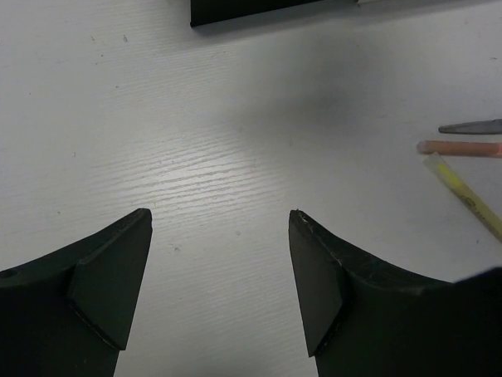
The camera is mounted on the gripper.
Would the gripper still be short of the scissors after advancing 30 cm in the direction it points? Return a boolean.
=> False
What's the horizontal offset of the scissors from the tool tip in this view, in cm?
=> Right: 27.5 cm
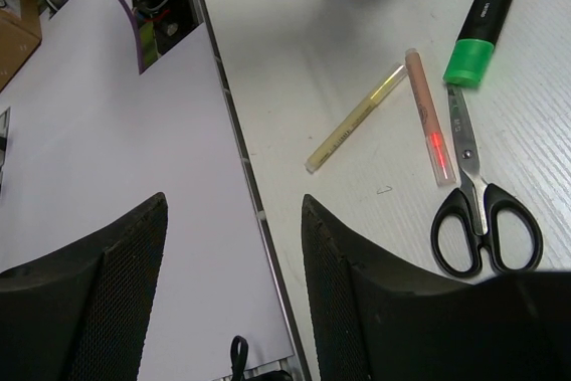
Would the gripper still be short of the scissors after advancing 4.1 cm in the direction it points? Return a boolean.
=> True
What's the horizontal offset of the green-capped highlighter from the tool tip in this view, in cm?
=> Right: 17.3 cm
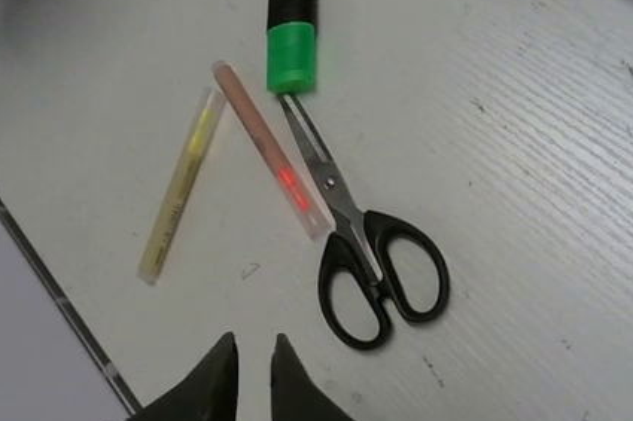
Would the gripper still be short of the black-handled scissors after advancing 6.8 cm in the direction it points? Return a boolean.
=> True
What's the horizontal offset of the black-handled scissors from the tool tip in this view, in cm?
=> Right: 4.7 cm
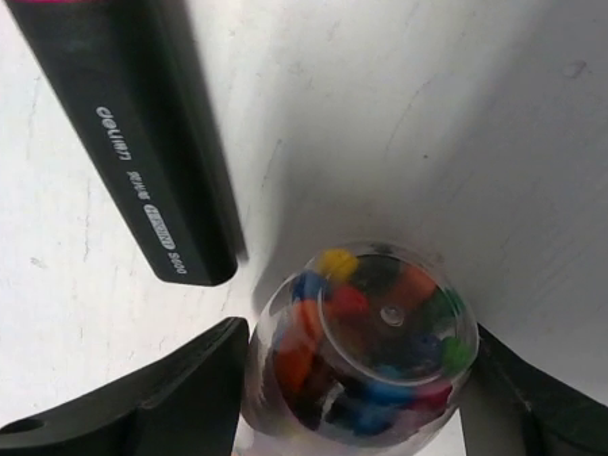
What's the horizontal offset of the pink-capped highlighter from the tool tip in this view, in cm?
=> Left: 4.3 cm
